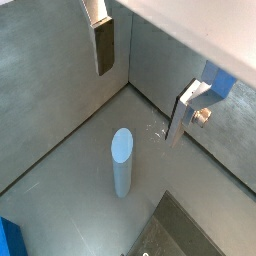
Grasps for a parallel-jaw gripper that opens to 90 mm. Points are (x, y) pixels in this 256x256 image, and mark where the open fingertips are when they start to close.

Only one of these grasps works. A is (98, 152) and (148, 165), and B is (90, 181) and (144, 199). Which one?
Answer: A

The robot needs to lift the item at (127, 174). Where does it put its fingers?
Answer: [[106, 154], [139, 163]]

